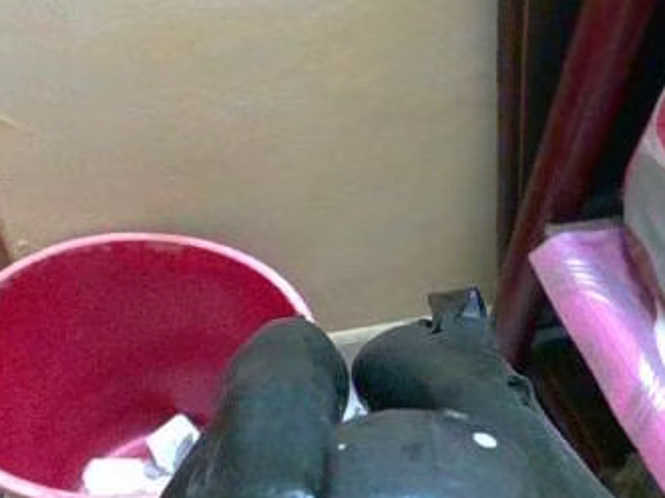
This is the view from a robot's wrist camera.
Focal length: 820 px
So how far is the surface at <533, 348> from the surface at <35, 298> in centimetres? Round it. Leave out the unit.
45

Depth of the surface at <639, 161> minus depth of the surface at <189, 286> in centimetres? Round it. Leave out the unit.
-15

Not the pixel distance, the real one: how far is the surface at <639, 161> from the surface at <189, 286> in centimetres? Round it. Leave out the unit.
39

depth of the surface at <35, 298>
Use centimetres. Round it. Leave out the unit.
72

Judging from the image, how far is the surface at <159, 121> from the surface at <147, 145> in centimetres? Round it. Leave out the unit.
3

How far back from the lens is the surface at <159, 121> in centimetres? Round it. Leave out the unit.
67

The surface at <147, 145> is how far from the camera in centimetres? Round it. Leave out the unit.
68

